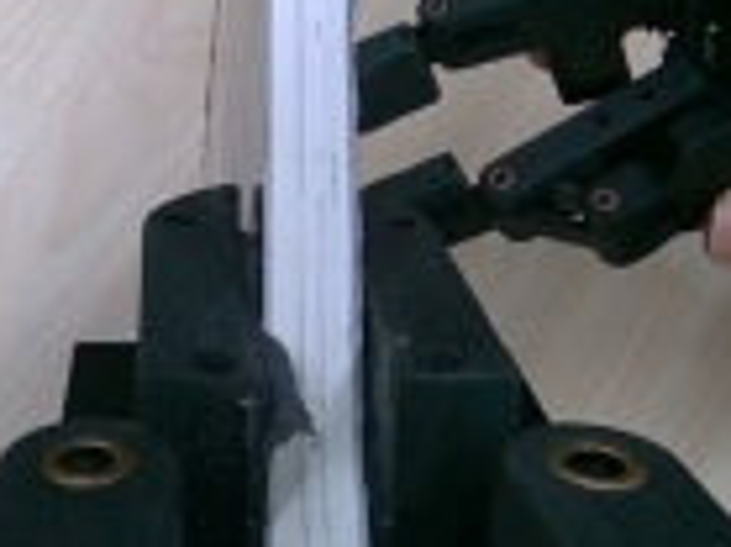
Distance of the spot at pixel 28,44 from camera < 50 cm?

yes

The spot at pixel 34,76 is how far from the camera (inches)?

Approximately 14.7 in.

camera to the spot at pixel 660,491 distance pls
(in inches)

Its depth is about 2.9 in.

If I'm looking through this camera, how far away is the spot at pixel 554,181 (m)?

It's 0.250 m away.

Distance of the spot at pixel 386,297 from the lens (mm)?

The spot at pixel 386,297 sits about 91 mm away.

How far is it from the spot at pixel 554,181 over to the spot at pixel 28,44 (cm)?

Around 20.9 cm.

